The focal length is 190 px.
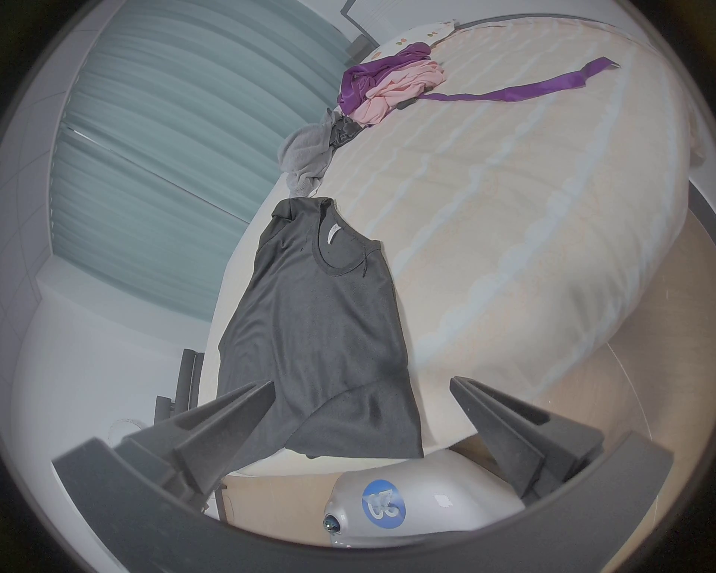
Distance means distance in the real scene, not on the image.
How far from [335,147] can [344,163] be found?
0.551ft

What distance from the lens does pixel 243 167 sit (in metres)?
1.25

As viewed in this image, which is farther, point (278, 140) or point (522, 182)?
point (278, 140)

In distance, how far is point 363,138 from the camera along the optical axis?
37.5cm

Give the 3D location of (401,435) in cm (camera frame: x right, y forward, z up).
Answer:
(3.1, 11.3, -10.5)

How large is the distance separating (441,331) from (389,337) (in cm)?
4.1

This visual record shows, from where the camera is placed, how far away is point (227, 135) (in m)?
1.04

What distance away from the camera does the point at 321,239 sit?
305mm

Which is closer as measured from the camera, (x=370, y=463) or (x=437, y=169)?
(x=370, y=463)

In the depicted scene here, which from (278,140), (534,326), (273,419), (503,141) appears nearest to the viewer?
(534,326)

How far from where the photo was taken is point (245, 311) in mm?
463

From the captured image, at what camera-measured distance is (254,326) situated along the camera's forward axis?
38.5cm

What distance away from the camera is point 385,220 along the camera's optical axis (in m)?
0.22

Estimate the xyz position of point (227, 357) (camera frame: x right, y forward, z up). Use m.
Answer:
(-0.373, 0.472, -0.206)

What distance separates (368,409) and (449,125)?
333 millimetres

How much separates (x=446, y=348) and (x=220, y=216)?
6.404 feet

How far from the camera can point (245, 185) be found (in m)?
1.35

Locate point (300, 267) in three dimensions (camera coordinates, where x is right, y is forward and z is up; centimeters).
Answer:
(-9.7, 32.0, 3.1)

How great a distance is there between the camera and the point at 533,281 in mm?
94

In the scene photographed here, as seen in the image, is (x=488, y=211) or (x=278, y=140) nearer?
(x=488, y=211)

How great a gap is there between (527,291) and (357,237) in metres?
0.19

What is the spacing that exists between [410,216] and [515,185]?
4.04 inches

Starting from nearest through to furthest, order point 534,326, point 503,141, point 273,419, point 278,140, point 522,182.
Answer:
point 534,326, point 522,182, point 503,141, point 273,419, point 278,140
